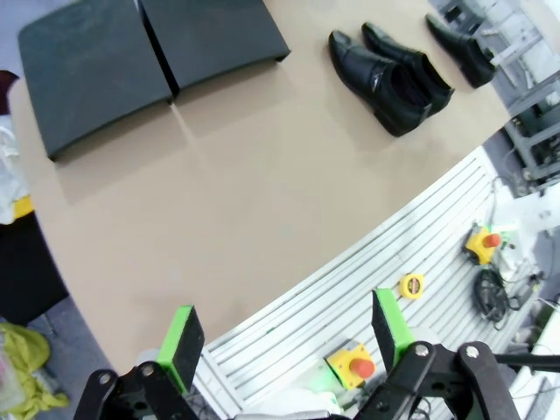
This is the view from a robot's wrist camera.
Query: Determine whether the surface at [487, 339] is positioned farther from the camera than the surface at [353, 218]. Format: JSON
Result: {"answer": true}
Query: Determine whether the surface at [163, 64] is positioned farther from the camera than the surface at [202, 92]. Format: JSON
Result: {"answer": false}
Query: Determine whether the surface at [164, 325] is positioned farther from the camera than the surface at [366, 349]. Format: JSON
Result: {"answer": false}
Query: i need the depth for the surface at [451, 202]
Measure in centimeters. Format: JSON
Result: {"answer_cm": 80.6}
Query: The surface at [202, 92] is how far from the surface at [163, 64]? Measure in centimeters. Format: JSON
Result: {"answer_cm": 9.2}
